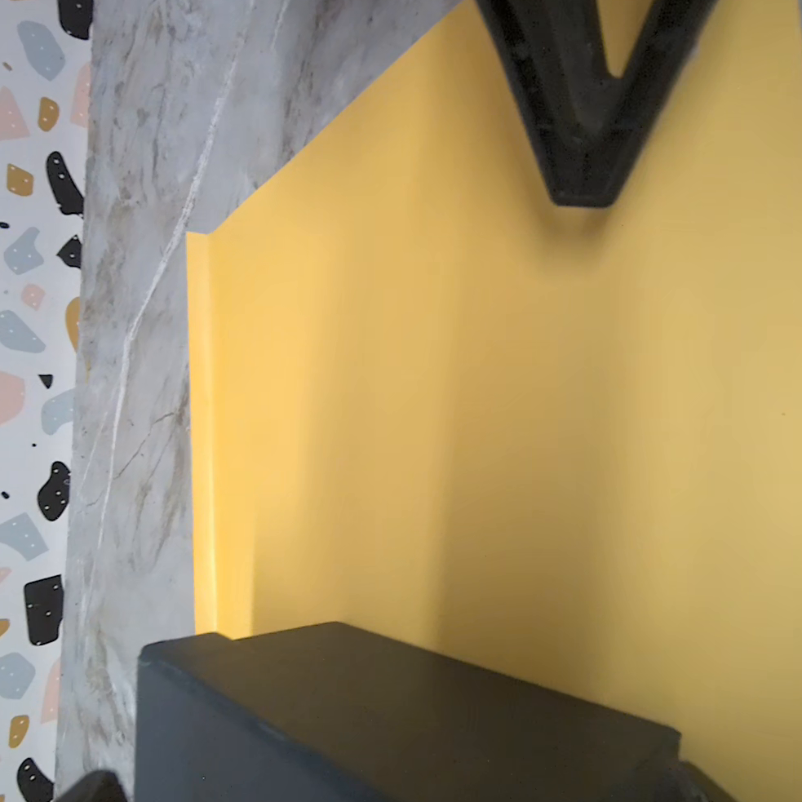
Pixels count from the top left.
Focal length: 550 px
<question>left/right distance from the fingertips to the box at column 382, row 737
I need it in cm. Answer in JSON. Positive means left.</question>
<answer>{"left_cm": 0.2}</answer>
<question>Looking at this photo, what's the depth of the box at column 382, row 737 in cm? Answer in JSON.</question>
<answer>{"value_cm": 11.1}</answer>
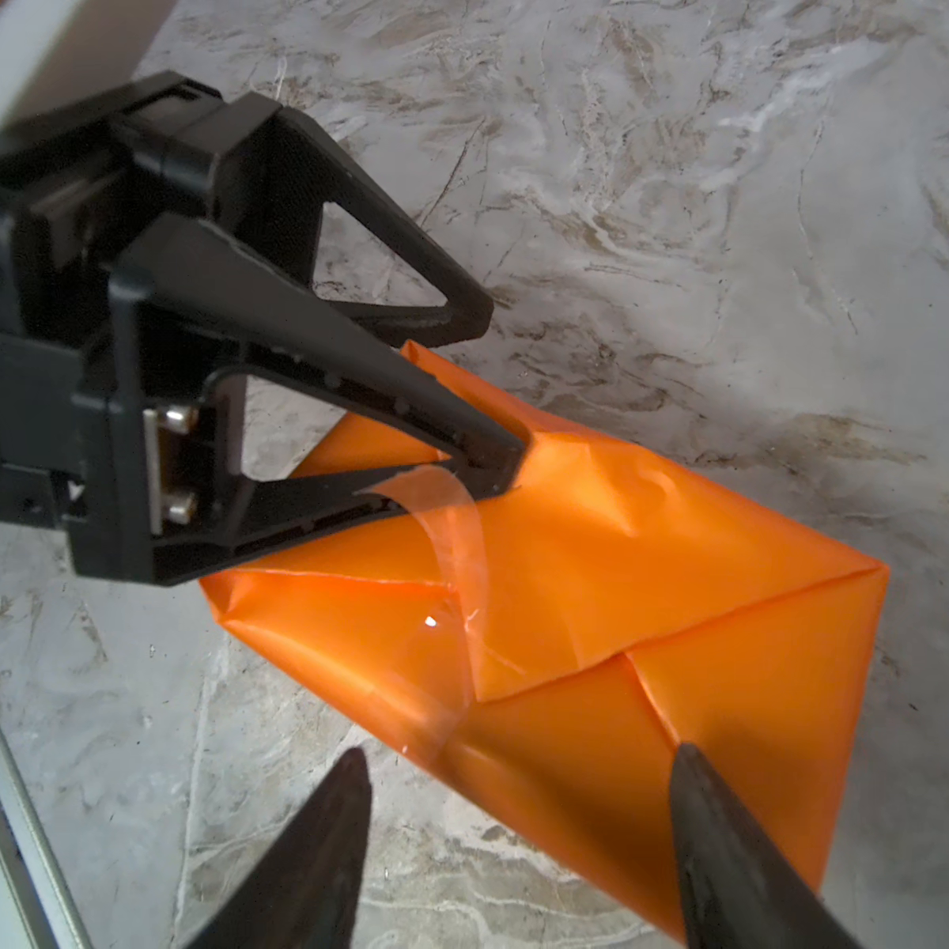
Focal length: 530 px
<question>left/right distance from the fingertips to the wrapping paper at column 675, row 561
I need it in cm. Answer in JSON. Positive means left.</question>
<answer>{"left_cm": -3.3}</answer>
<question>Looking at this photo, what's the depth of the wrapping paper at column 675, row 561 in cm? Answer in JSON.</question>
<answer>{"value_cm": 11.4}</answer>
